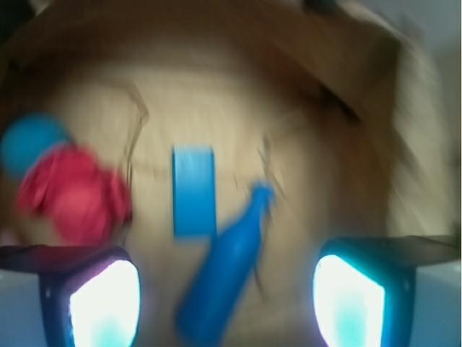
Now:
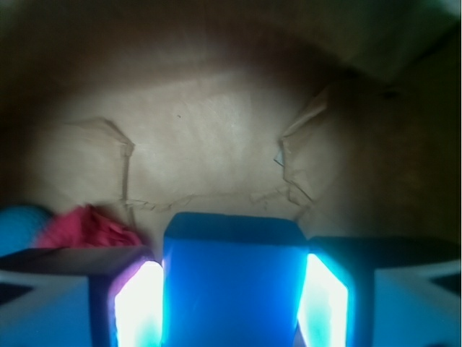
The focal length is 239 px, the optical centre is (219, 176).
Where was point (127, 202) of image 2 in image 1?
[129, 160]
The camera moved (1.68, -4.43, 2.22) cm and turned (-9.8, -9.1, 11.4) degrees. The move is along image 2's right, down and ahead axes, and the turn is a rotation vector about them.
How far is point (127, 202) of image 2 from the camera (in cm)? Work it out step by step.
Same point in image 1: (129, 160)
Lens distortion: small
Without the rotation = (129, 160) rotated by (9.8, 9.1, -11.4) degrees = (163, 134)
Parallax in y = 134 - 202 = -68 px
Pixels from centre = 134 - 176 = -42 px
Depth = (focal length * move down - pixels from centre * move ahead) / parallax = (239 * (-4.43) - (-42) * 2.22) / (-68) = (-1058.77 - (-93.24)) / (-68) = -965.53 / (-68) = 14.2 cm
